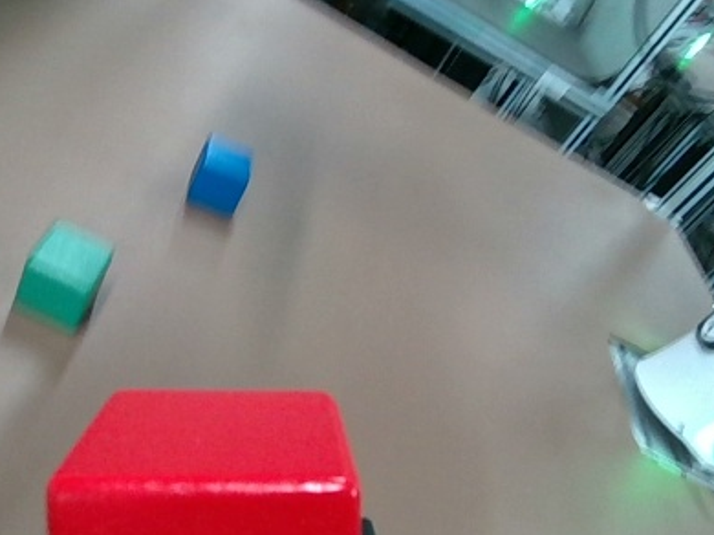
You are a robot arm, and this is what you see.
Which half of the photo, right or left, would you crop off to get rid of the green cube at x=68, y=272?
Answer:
Left.
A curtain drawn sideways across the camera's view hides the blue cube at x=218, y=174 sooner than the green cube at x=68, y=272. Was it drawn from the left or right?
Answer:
Right.
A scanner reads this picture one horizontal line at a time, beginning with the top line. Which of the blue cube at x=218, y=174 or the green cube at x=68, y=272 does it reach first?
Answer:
The blue cube.
